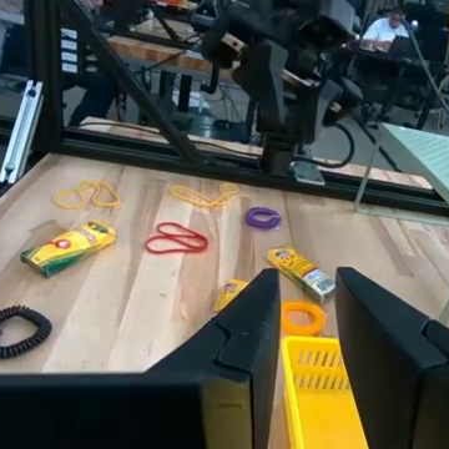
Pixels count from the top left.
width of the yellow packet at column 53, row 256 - 3 centimeters
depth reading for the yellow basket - 32 centimeters
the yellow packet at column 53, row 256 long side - 9 centimeters
